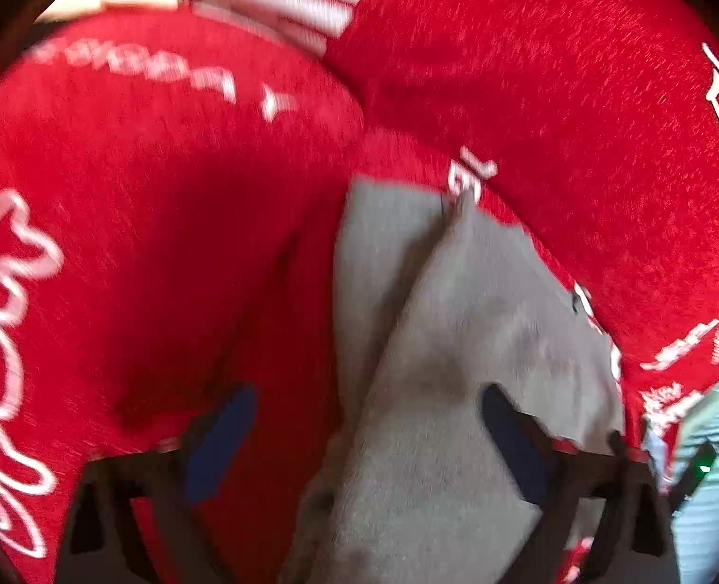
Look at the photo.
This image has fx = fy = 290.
Input: For the log: distance between pixel (x=276, y=359) and pixel (x=273, y=340) (centimeters)? Tell me briefly.
Output: Roughly 0.9cm.
Input: Distance of pixel (x=273, y=340) from the lens (centimeters)? Tell me briefly.
Output: Close to 13.2cm.
Input: Compared with pixel (x=383, y=297), is pixel (x=411, y=170) farther from the camera?
Output: Yes.
Input: What's the distance from my viewpoint to pixel (x=276, y=359) (centimeters)? Tell me briefly.
Output: Its depth is about 12.8cm.
Input: Depth to pixel (x=385, y=280), please. Use centimeters. Tell me briefly.
Output: It's about 14.6cm away.
Input: Give me the range from the camera to pixel (x=491, y=185). Use centimeters. Tell me briefly.
Output: The camera is 24.1cm from pixel (x=491, y=185).
Input: I'd like the distance from the camera to pixel (x=518, y=91). Use centimeters. Tell me briefly.
Output: About 15.6cm.
